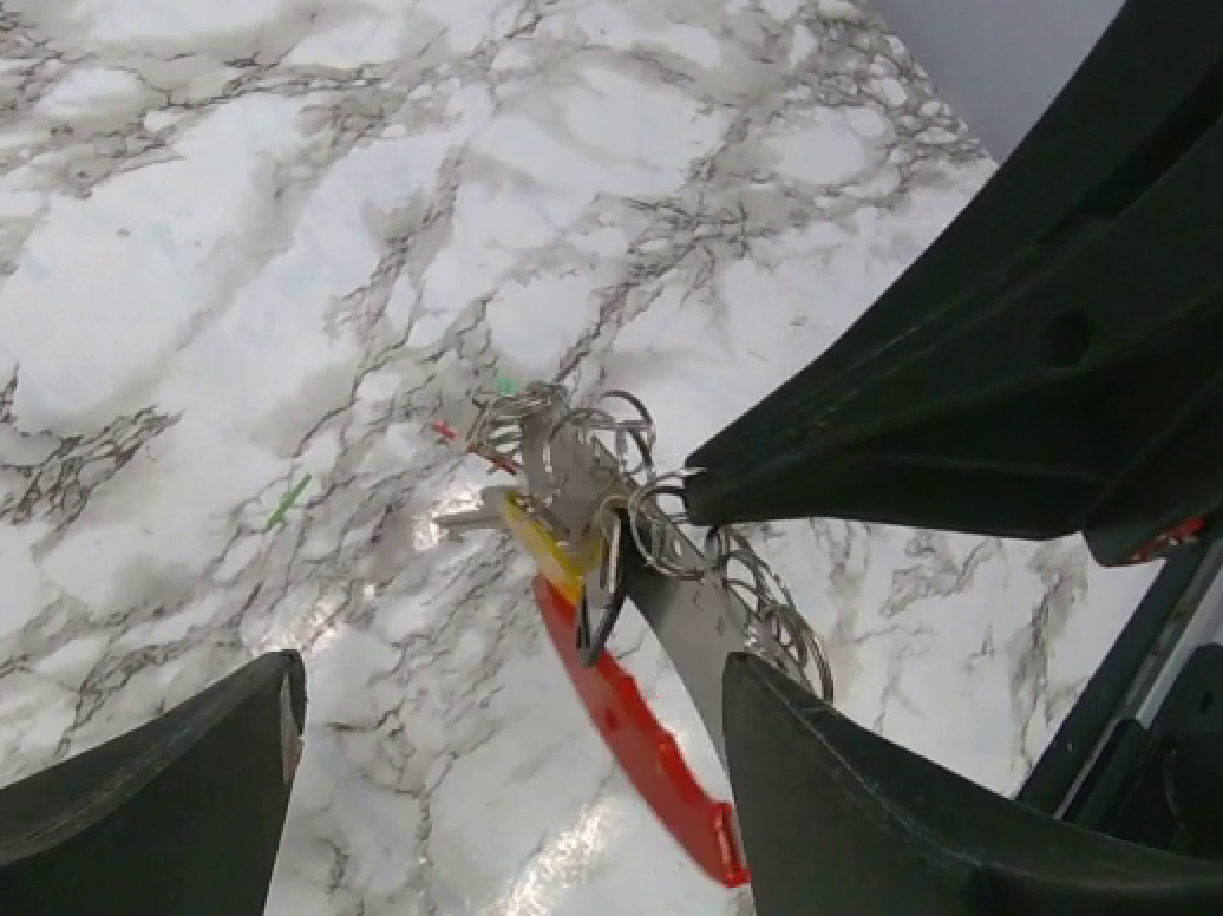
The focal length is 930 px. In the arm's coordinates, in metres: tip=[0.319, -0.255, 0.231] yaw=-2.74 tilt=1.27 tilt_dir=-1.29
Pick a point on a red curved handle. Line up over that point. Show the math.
Red curved handle: at (702, 820)
Going straight down, the gripper lands at: (309, 810)
Error right in the picture ≈ 0.068 m
Error up in the picture ≈ -0.015 m
Picture right, in the arm's axes = (cos(yaw), sin(yaw)) = (cos(-2.74), sin(-2.74)) = (-0.920, -0.391)
Picture up, in the arm's axes = (-sin(yaw), cos(yaw)) = (0.391, -0.920)
Move = error right × picture right + error up × picture up = 0.068 × (-0.920, -0.391) + (-0.015) × (0.391, -0.920) = (-0.068, -0.013) m
Target = tip + move = (0.319, -0.255) + (-0.068, -0.013) = (0.251, -0.268) m
Length of the move = √((-0.068)² + (-0.013)²) = 0.069 m
Lined up before moving (within 0.02 m)? 0.069 ≥ 0.02, so no
